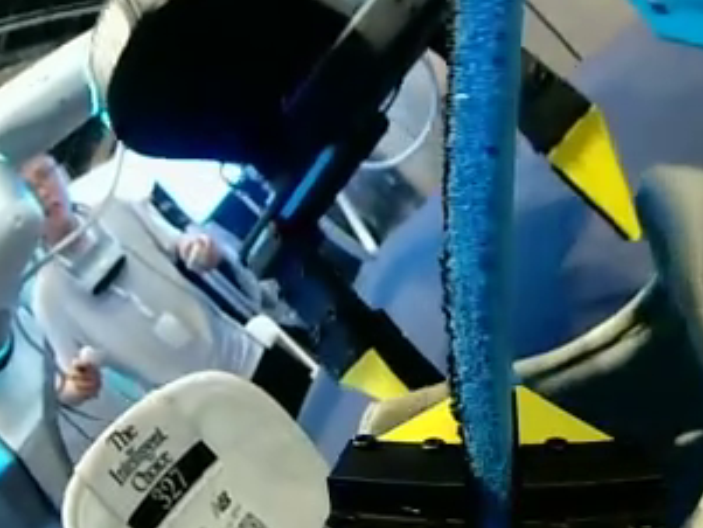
<question>Say how much deeper the spot at (335, 433) sits than the spot at (148, 1).</question>
<answer>380 mm.</answer>
<question>I'd like the distance from the camera to the spot at (353, 141).</question>
<answer>169 mm.</answer>
<question>I'd like the distance from the camera to the spot at (521, 433).</question>
<answer>90 mm.</answer>
